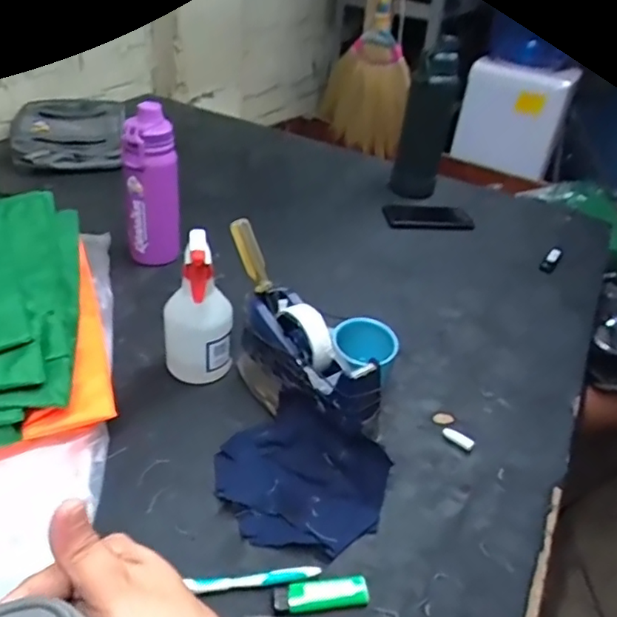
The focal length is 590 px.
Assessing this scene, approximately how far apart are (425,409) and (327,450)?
169 mm

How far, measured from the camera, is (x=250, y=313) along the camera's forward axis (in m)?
0.67

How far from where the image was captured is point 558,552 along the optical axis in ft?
4.82

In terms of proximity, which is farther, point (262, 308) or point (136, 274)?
point (136, 274)

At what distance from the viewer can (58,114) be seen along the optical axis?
128.1cm

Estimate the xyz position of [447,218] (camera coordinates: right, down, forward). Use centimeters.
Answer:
(25.4, -16.4, 107.0)

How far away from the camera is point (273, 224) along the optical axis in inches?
42.71

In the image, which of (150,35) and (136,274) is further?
(150,35)

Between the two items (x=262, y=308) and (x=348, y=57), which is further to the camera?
(x=348, y=57)

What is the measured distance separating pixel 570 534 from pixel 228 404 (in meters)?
1.14

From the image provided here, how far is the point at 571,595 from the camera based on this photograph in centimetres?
133.5

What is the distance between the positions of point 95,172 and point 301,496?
82.2cm

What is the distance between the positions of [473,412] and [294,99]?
183.7cm

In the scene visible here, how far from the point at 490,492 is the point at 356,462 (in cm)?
15.2

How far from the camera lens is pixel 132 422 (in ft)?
2.11

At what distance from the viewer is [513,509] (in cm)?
59.9

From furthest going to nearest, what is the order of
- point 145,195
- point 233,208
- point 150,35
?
point 150,35 → point 233,208 → point 145,195

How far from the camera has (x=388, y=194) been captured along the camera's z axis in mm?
1206

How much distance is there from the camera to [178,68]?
1.57 metres

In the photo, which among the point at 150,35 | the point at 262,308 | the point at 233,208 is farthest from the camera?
the point at 150,35

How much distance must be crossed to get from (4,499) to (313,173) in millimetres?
922

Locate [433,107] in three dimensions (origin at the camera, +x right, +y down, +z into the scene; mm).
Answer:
(234, -374, 1094)

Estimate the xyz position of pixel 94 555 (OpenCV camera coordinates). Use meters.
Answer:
(-0.103, 0.120, 0.284)
